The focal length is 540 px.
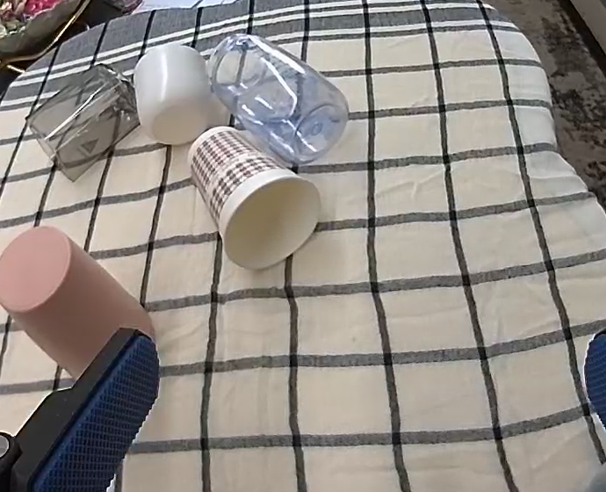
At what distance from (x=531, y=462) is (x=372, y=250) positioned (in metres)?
0.181

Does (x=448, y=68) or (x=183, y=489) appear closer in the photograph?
(x=183, y=489)

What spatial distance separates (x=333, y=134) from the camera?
412 millimetres

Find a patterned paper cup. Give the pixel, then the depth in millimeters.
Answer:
[255,196], 339 millimeters

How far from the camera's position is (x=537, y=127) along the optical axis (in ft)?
1.346

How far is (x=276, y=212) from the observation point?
36.2 cm

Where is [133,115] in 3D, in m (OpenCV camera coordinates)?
(-0.155, -0.113, 0.463)

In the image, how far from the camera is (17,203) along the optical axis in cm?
46.1

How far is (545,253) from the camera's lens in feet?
1.157

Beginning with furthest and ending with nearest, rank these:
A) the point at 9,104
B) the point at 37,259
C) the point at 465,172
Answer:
the point at 9,104 > the point at 465,172 > the point at 37,259

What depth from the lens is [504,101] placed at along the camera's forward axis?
43.0cm

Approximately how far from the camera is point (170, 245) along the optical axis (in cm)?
41.1

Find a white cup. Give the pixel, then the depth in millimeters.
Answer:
[180,104], 423 millimeters

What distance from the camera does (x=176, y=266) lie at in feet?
1.311

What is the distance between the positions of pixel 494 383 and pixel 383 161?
194 millimetres

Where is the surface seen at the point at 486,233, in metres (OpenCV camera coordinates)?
(0.130, -0.008, 0.370)

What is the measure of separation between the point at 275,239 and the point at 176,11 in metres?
0.356

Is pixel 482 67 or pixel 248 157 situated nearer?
pixel 248 157

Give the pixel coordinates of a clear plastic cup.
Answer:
(281,95)

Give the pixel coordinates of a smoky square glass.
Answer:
(85, 121)

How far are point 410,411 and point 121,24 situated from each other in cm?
53.3
